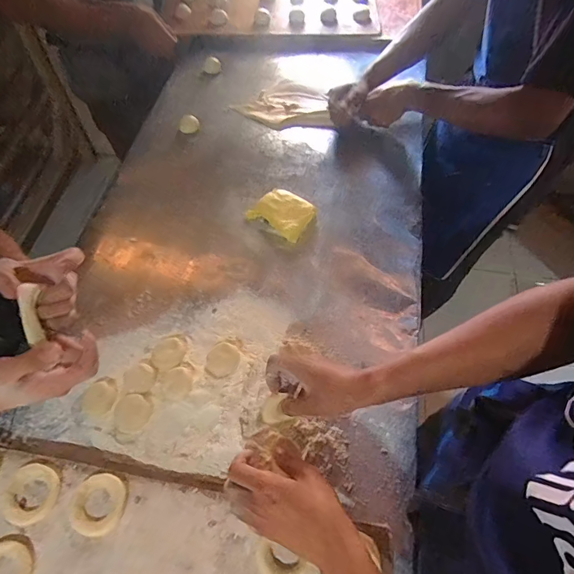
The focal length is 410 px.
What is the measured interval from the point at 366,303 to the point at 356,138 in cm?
40.9

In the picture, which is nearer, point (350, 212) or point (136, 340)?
point (136, 340)

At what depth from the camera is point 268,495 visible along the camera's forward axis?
17.59 inches

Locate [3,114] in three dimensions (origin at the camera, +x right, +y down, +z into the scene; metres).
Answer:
(-1.225, -0.745, 1.768)

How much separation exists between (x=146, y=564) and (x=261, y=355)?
0.986 ft

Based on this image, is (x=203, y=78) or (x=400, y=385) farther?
(x=203, y=78)

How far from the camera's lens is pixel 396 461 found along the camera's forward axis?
1.902ft

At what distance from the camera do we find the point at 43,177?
2014mm

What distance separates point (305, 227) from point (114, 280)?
0.363 metres

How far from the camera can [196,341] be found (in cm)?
67.5

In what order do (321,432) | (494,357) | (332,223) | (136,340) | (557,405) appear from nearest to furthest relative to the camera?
(557,405)
(494,357)
(321,432)
(136,340)
(332,223)

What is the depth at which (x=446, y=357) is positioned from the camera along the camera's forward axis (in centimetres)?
48.3

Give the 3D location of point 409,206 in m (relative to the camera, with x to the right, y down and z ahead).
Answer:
(0.242, -0.160, 0.810)

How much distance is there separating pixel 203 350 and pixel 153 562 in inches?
11.30

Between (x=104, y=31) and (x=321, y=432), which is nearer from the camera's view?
(x=321, y=432)

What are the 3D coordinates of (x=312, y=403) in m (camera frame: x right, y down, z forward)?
(0.033, 0.151, 0.528)

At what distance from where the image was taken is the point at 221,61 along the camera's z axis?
0.980 m

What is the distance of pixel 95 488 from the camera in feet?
1.772

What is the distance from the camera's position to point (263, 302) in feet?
2.348

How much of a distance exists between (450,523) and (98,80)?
49.10 inches

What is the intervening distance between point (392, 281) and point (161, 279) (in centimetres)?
42.3

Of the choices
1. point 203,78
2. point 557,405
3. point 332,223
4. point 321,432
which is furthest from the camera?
point 203,78

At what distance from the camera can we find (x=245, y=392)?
599 millimetres
